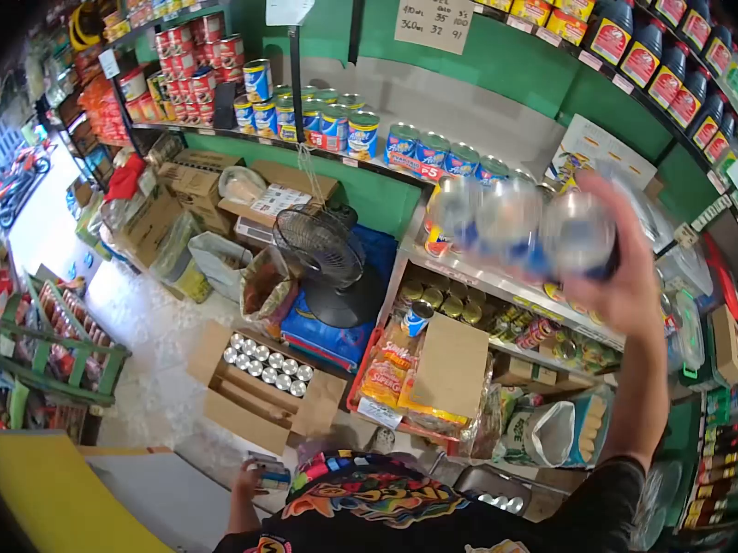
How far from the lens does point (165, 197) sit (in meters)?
1.172

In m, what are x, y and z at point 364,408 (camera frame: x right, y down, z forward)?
(-0.017, 0.426, 0.843)

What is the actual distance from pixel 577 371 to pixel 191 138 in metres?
2.349

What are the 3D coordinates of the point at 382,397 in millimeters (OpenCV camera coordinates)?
(36, 346, 762)

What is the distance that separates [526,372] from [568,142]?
847 millimetres

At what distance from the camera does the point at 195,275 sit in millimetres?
1347

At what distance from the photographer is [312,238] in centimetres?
74.6

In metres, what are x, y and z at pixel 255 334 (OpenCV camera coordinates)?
(-0.638, 0.319, 1.477)

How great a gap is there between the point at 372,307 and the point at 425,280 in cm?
32.1

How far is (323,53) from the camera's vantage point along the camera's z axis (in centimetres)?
67.1

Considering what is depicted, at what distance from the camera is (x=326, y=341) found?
1199 mm

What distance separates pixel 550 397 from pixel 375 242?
1.084 metres

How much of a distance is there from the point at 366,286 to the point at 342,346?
10.80 inches

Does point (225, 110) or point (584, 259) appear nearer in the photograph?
point (584, 259)

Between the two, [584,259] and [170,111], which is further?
[170,111]

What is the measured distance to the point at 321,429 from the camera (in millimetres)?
1080

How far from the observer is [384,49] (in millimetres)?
612

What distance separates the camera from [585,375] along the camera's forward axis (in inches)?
33.92

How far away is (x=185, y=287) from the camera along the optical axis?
141.4 cm

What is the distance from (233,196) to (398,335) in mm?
923
